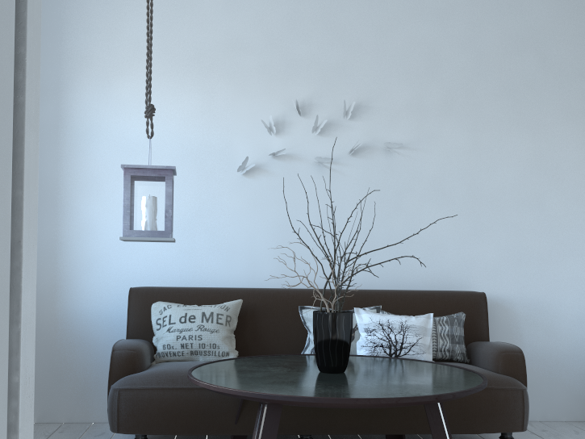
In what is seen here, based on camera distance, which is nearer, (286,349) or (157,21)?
(286,349)

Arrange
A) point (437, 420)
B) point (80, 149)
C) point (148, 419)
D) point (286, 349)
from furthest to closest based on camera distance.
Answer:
point (80, 149), point (286, 349), point (148, 419), point (437, 420)

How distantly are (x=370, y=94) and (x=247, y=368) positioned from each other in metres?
2.10

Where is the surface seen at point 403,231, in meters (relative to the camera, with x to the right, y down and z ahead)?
(0.70, 0.08, 4.52)

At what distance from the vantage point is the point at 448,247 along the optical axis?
4.54 m

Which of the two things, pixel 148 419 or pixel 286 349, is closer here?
pixel 148 419

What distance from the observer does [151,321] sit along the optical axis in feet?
13.4

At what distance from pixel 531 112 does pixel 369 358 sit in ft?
6.78

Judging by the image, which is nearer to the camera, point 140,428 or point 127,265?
point 140,428

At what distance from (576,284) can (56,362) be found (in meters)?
3.31

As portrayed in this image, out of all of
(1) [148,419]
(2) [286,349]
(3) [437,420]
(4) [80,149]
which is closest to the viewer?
(3) [437,420]

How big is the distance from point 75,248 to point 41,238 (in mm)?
210

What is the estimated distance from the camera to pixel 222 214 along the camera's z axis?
4.44 meters

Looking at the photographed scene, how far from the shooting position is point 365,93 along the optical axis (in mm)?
4557

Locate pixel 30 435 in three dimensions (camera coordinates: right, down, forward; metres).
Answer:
(-0.26, 0.22, 0.70)

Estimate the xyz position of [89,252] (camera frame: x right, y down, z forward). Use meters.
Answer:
(-1.24, 0.20, 4.35)

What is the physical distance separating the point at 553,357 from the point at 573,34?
2093 mm

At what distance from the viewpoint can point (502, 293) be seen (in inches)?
179

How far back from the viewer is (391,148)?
4549mm

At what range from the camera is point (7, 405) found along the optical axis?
682 mm

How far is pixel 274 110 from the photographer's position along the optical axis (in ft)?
14.8

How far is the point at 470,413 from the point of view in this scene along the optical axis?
3.48m

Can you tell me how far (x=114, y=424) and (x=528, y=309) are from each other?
267 cm
